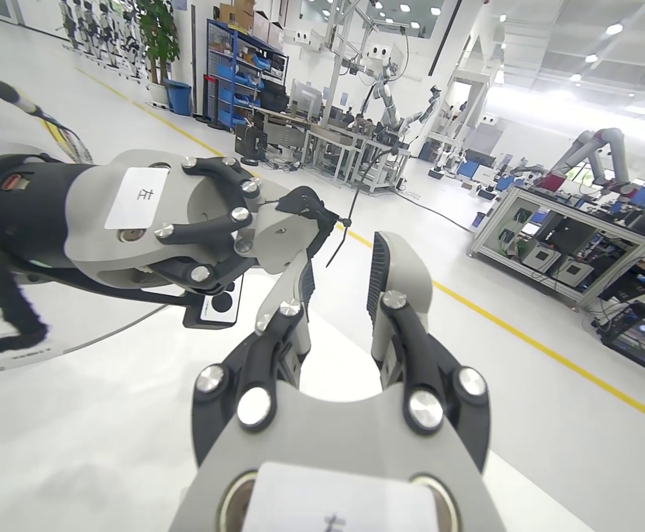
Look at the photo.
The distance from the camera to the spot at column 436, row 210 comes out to 4.30 m.
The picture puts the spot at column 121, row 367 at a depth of 0.30 m.
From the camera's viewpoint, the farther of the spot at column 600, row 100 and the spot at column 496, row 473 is the spot at column 600, row 100.
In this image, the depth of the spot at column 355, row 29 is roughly 3.90 m.
